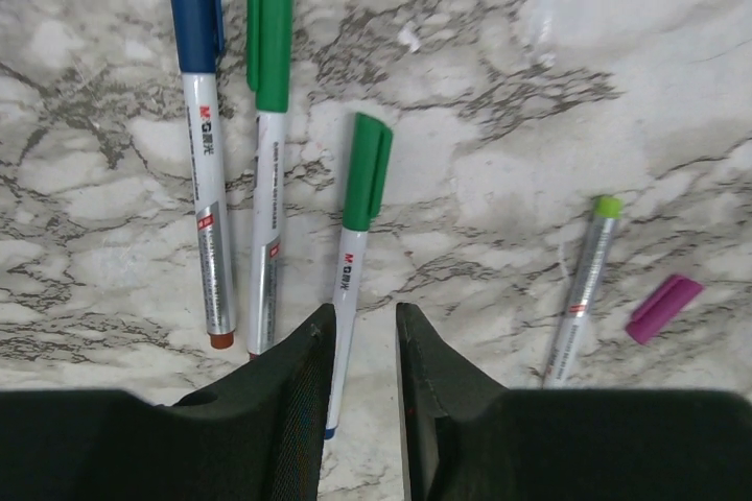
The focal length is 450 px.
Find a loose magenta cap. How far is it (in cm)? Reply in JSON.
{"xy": [663, 309], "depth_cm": 22.4}
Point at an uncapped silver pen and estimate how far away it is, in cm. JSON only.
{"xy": [580, 289], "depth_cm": 21.1}
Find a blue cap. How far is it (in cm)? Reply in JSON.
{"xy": [196, 40], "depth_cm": 13.5}
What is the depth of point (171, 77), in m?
0.15
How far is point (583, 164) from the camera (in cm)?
19.3
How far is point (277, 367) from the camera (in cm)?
8.9
